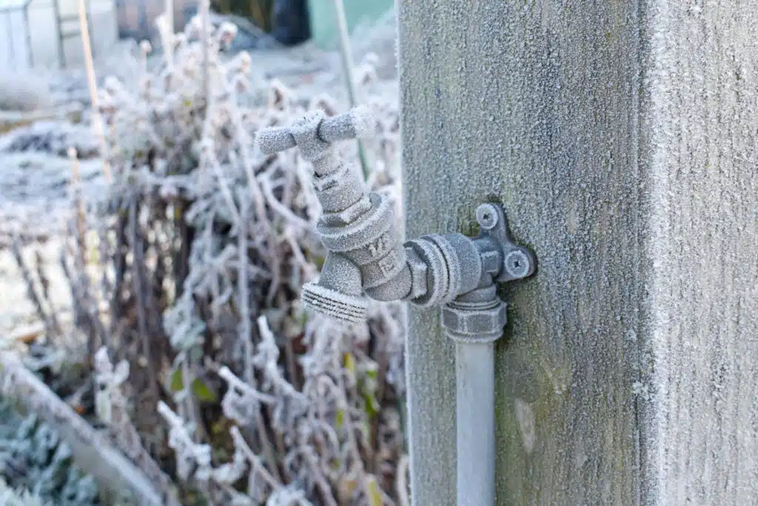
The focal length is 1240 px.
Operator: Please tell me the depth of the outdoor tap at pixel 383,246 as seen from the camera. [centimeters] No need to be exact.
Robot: 49 cm.
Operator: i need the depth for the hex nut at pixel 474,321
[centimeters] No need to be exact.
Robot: 52 cm.
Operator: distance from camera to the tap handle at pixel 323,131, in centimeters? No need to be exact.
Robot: 46 cm.
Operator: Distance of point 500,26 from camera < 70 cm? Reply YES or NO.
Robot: YES.
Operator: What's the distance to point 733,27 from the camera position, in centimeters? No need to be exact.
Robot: 47 cm.
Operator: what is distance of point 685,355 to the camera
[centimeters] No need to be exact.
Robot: 48 cm.
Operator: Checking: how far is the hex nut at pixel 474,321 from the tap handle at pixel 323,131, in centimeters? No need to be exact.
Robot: 11 cm.
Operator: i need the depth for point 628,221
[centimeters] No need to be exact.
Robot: 47 cm.
